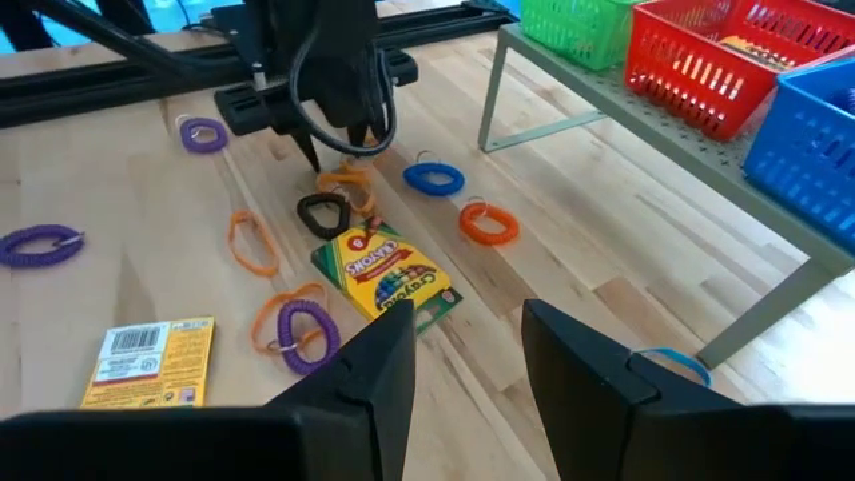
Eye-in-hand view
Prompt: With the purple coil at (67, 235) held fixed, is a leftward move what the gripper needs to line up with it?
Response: Yes

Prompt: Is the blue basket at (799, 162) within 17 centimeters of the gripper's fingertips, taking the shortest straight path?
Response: No

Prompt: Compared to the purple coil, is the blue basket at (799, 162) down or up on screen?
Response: Up

